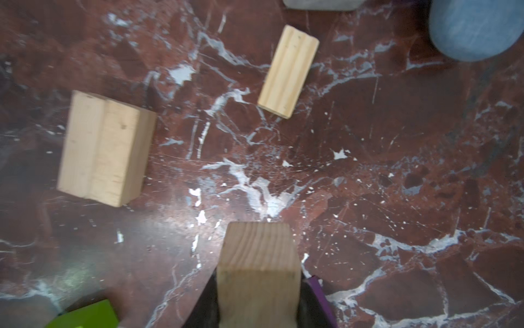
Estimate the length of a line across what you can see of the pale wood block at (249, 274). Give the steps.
Physical size ≈ 2.9 cm
Opposite edges: (216, 274), (300, 274)
Size in pixels = 300 - 216 = 84 px
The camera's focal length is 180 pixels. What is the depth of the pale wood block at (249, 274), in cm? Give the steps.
Distance = focal length · physical size / size in pixels = 180 · 2.9 / 84 = 6.2 cm
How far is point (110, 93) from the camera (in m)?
0.166
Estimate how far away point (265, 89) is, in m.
0.150
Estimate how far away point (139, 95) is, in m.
0.166
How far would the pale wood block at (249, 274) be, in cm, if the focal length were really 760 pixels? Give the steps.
Distance = focal length · physical size / size in pixels = 760 · 2.9 / 84 = 26.2 cm
